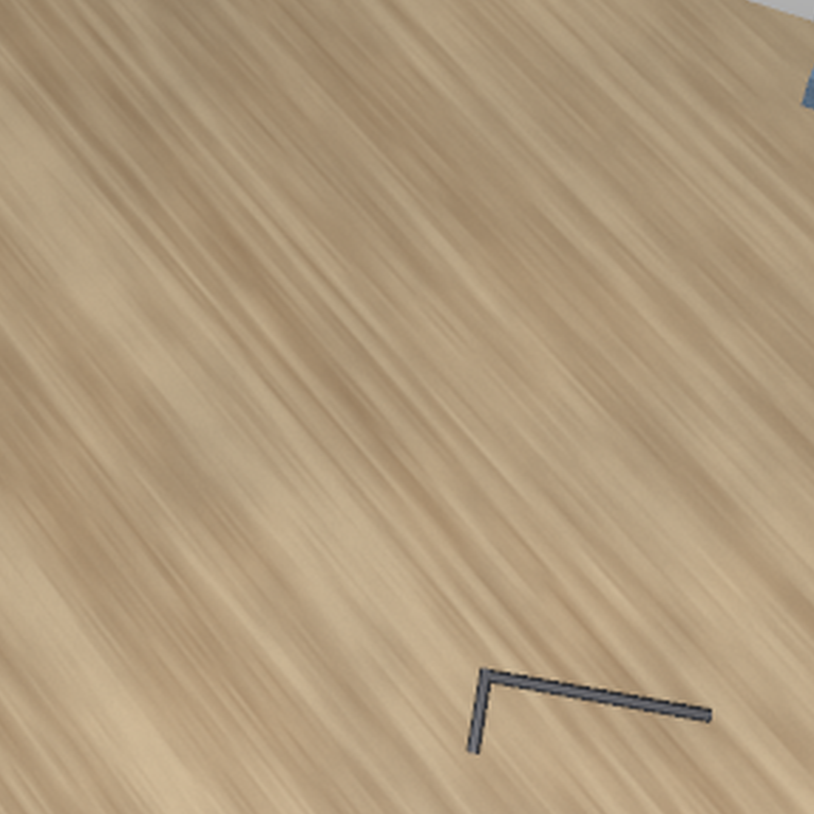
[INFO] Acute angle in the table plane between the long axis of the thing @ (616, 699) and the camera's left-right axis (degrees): 10
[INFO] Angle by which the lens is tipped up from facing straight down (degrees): 17
